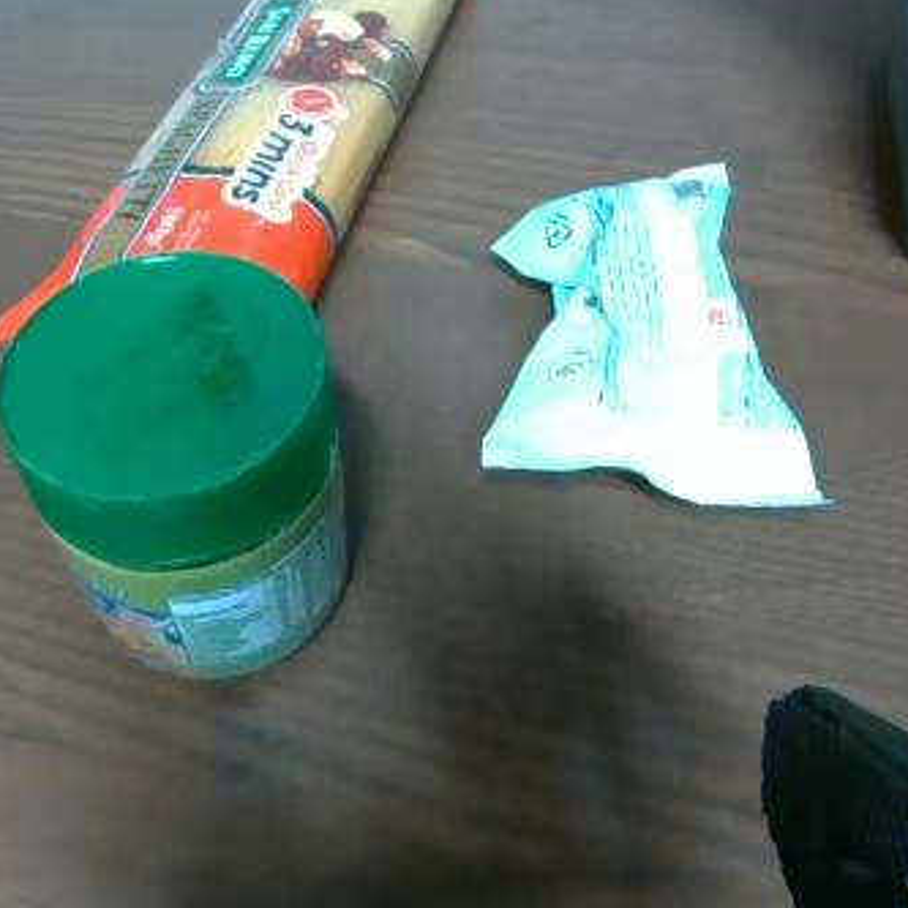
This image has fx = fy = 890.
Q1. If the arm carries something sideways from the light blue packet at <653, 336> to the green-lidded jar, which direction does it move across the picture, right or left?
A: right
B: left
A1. B

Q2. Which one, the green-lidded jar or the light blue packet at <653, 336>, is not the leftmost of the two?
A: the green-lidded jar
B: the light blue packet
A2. B

